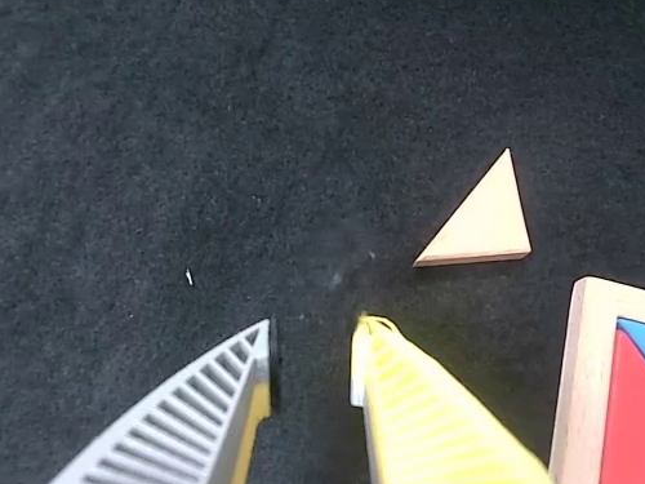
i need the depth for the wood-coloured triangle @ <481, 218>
178 mm.
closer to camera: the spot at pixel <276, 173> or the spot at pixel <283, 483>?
Looks like the spot at pixel <283, 483>.
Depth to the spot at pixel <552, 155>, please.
That's 193 mm.
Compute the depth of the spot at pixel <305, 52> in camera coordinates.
Its depth is about 199 mm.
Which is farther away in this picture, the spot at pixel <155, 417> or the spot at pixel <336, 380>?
The spot at pixel <336, 380>.
